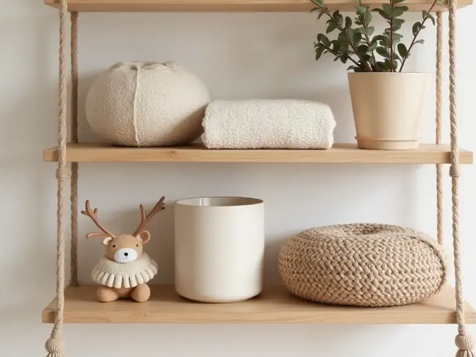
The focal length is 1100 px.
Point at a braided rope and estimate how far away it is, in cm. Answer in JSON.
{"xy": [56, 345], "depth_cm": 156.2}
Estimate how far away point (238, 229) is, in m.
1.59
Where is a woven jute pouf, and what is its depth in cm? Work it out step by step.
Position in the image: (363, 265)
Opposite edges: (278, 263), (446, 267)
Size in the image = sqrt((446 - 278)^2 + (267 - 263)^2) = 168 px
True size: about 23.7 cm
Distance from the camera = focal length * true size / size in the image = 1100 * 23.7 / 168 = 155.2 cm
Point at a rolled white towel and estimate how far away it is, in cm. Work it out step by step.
Position in the image: (268, 124)
Opposite edges: (203, 124), (335, 125)
Size in the image = sqrt((335 - 203)^2 + (125 - 124)^2) = 132 px
True size: about 18.7 cm
Distance from the camera = focal length * true size / size in the image = 1100 * 18.7 / 132 = 155.8 cm
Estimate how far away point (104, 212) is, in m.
1.72
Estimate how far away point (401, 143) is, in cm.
157.8
